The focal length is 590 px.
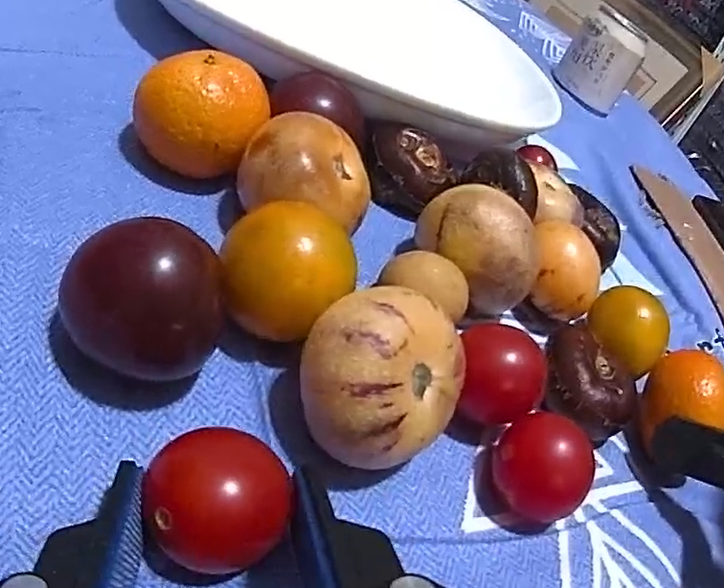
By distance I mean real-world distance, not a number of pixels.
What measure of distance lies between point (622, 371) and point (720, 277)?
0.801 ft

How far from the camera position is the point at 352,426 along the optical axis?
12.8 centimetres

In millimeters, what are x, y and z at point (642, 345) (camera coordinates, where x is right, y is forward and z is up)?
(113, 215, -18)

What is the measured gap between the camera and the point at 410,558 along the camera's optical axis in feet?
0.444

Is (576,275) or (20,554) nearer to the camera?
(20,554)

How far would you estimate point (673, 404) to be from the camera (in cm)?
19.4

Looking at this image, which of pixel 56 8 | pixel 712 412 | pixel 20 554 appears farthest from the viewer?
pixel 56 8

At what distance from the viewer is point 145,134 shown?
0.180 metres

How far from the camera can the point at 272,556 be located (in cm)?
12.0

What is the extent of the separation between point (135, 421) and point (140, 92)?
11.1cm

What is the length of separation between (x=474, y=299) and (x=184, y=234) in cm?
10.6

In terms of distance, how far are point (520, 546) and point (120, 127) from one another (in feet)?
0.633

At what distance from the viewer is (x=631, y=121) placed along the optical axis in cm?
53.1

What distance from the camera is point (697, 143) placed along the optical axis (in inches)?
48.83

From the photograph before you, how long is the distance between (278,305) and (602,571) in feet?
0.411

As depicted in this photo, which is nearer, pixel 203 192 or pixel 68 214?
pixel 68 214

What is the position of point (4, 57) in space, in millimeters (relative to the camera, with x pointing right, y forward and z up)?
(-143, 200, 104)

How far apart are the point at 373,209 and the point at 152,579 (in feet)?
0.532

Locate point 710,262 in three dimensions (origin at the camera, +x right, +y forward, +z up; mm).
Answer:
(261, 380, 27)

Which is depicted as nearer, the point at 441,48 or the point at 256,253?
the point at 256,253

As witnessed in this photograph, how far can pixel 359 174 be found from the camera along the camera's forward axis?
0.188 m

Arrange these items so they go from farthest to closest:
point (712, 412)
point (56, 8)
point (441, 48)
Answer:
point (441, 48) → point (56, 8) → point (712, 412)

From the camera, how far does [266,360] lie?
15.7 cm
